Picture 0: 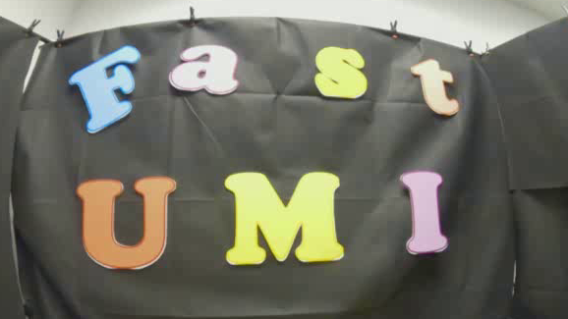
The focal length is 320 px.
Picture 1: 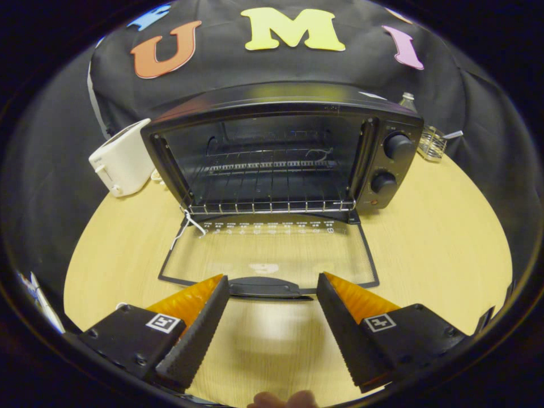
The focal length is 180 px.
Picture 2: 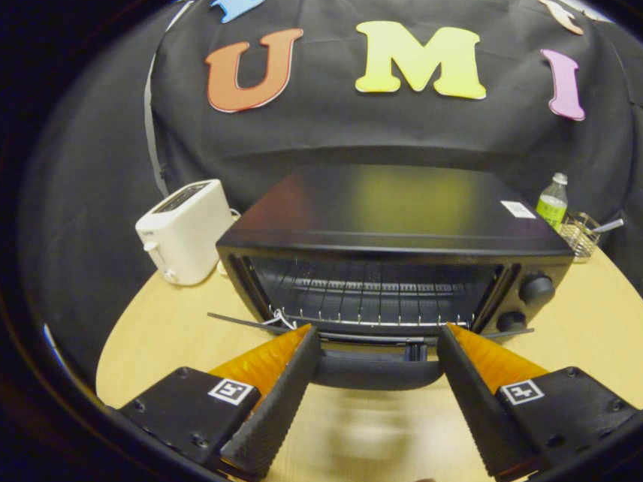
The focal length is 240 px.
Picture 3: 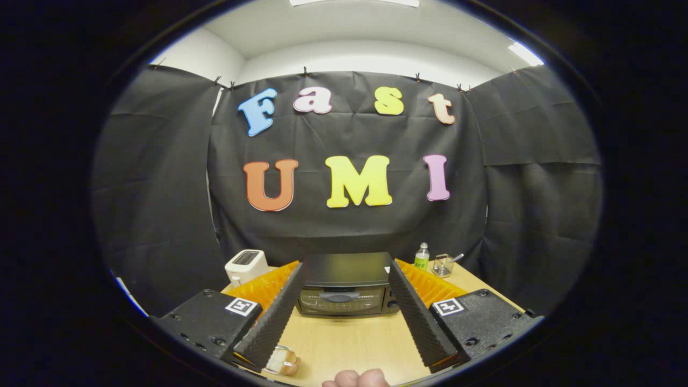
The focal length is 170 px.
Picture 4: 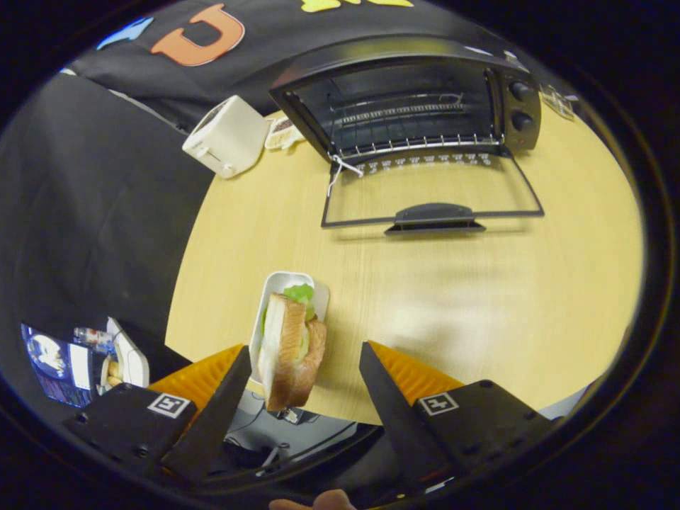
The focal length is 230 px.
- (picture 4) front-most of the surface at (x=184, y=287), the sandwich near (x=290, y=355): The sandwich near (x=290, y=355)
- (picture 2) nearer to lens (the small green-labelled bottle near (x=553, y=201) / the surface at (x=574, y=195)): The small green-labelled bottle near (x=553, y=201)
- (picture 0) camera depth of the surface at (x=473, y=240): 94.4 centimetres
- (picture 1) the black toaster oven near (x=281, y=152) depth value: 33.8 centimetres
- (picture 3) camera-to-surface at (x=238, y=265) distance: 50.8 centimetres
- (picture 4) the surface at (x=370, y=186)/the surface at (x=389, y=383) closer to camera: The surface at (x=389, y=383)
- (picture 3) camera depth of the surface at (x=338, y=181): 90.0 centimetres
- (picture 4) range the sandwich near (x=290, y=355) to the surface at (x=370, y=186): 27.3 centimetres
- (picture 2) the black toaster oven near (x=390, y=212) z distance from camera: 21.1 centimetres
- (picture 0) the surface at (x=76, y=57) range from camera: 100.4 centimetres
